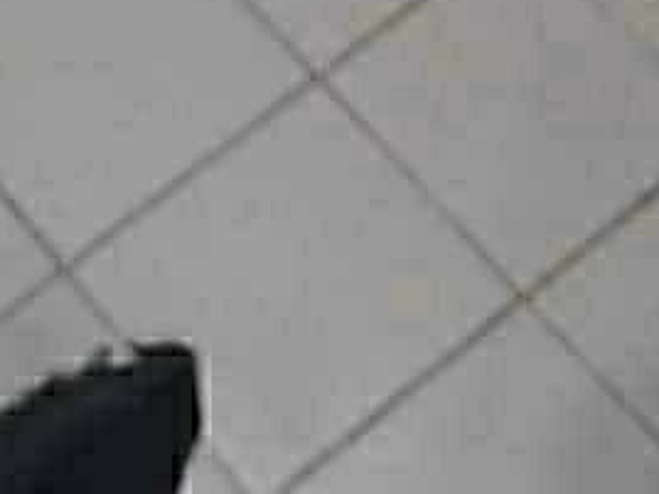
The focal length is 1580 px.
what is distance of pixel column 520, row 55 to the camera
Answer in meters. It's 1.342 m away.
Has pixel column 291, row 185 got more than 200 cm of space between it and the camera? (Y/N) N
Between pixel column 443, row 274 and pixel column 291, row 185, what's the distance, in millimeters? Approximately 153 mm.
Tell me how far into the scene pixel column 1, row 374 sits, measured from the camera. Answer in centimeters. It's 133.1 cm away.
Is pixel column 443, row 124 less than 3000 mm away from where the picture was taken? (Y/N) Y
